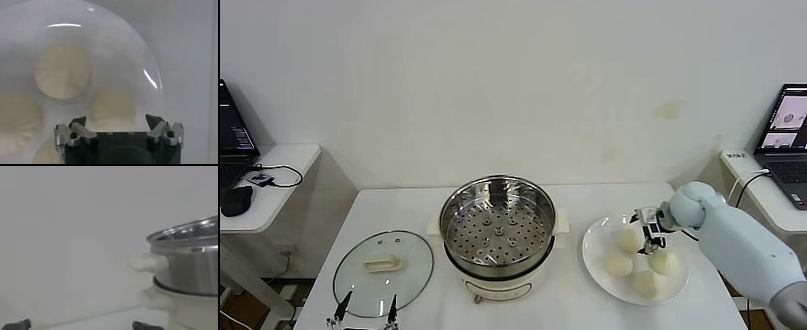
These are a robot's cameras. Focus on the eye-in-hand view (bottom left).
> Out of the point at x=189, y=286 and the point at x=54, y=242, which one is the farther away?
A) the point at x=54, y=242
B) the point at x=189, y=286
A
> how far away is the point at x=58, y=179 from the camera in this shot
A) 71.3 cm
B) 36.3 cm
A
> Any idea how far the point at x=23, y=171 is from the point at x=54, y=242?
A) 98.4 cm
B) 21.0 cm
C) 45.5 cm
B
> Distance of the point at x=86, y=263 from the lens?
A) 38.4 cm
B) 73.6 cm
B
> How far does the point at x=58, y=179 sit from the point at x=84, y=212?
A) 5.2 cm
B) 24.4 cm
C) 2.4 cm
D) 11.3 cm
D
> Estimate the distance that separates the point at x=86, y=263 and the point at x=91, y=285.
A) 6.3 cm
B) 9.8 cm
A
